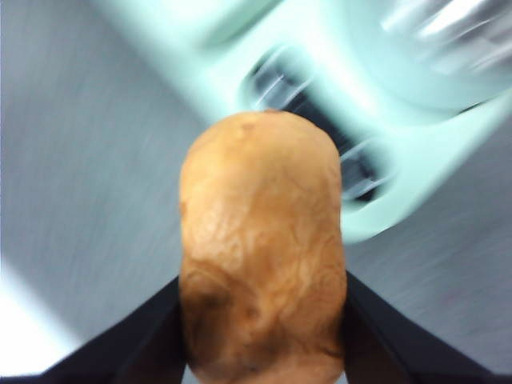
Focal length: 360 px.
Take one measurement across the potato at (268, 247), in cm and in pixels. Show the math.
Real span ≈ 4.1 cm
Endpoints: (183, 247), (342, 247)
Apparent span = 342 - 183 = 159 px
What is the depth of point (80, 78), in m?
0.315
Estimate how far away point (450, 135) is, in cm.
27.4
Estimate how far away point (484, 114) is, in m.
0.277
